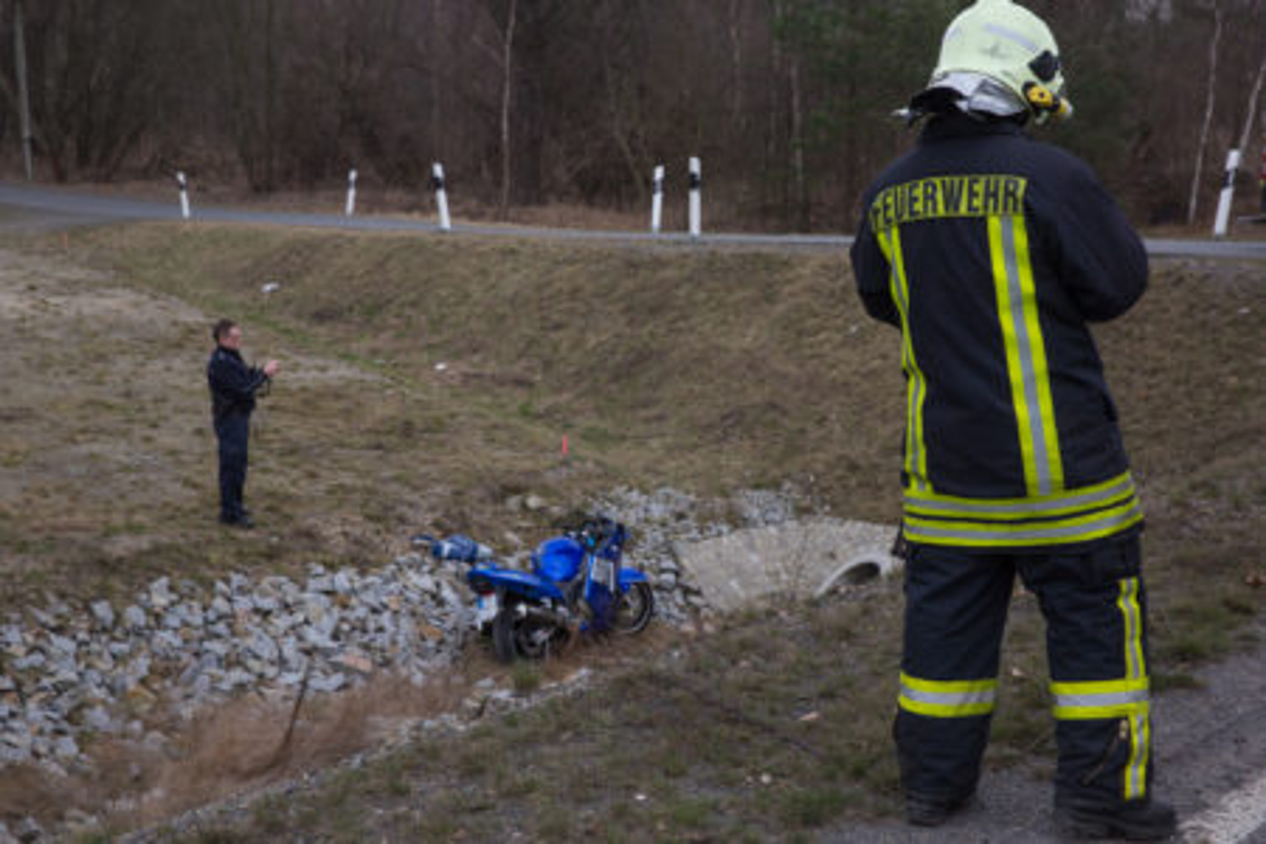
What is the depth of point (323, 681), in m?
7.320
